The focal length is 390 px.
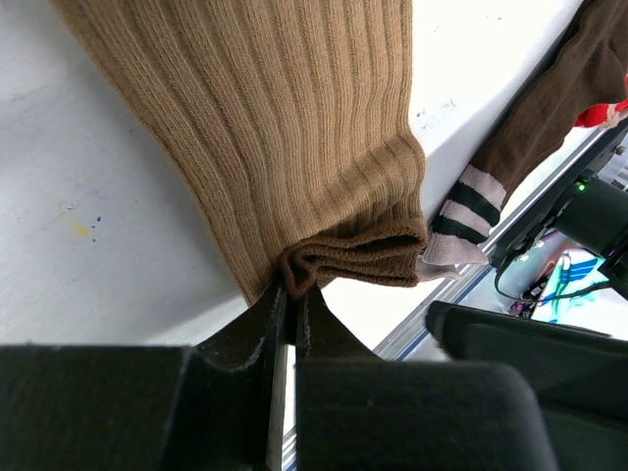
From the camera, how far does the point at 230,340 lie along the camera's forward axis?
0.083 metres

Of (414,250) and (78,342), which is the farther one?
(414,250)

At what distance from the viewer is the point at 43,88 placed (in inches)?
2.61

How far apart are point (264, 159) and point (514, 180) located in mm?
190

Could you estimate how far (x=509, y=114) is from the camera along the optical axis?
0.667 feet

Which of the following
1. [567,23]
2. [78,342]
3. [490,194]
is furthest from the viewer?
[490,194]

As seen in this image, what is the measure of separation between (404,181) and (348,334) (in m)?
0.066

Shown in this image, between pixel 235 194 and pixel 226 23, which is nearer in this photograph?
pixel 226 23

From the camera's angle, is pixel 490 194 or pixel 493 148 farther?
pixel 490 194

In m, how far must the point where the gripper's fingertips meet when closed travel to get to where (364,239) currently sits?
0.034

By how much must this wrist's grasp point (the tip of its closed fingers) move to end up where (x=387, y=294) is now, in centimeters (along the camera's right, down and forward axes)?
(5.4, 1.9, 10.1)

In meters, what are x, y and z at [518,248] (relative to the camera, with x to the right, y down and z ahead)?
(0.215, 0.011, 0.399)

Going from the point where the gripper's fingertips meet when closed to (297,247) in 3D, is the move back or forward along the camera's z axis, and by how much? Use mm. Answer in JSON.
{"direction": "back", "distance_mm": 22}

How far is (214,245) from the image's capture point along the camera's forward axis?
11.8 cm

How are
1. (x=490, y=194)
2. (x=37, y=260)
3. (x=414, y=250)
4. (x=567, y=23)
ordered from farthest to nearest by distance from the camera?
(x=490, y=194), (x=567, y=23), (x=414, y=250), (x=37, y=260)

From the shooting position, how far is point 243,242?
113mm

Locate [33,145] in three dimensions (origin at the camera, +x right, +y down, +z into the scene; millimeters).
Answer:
(-52, -17, 71)

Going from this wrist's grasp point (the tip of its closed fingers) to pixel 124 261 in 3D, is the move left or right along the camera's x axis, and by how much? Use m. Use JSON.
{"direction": "left", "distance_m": 0.043}

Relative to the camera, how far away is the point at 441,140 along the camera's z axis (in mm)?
172

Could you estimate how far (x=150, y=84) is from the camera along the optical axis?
0.073 metres

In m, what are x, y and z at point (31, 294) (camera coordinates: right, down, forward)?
(-0.065, 0.013, 0.088)

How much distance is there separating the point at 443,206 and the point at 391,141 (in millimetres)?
101

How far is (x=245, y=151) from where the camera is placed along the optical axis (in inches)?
3.78

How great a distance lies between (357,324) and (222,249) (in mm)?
158

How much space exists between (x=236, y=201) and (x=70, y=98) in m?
0.044

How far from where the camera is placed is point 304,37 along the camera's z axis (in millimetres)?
88

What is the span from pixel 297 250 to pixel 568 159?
337 mm
